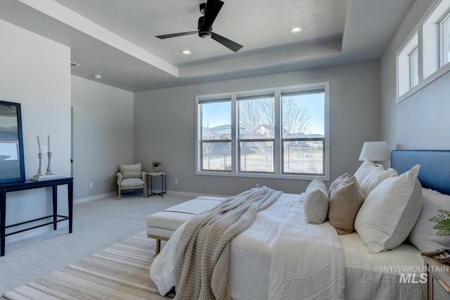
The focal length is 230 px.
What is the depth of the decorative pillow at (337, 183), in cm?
243.4
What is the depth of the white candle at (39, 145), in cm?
313.1
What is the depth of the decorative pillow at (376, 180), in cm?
187.5
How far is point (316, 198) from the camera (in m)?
1.84
